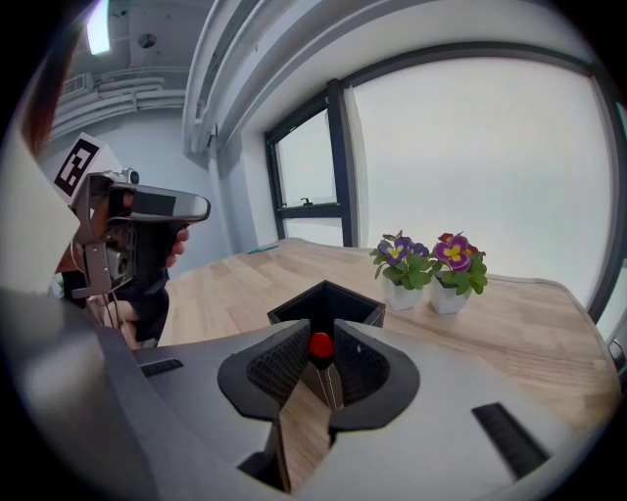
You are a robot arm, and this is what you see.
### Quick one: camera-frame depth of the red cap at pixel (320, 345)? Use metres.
It's about 0.099 metres away.

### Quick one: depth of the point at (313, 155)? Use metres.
It's about 1.042 metres away.

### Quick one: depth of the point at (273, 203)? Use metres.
It's about 1.518 metres away.

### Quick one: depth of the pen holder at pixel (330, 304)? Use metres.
It's about 0.189 metres away.

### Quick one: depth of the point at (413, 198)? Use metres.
It's about 0.701 metres away.

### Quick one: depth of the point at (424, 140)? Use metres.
It's about 0.554 metres away.

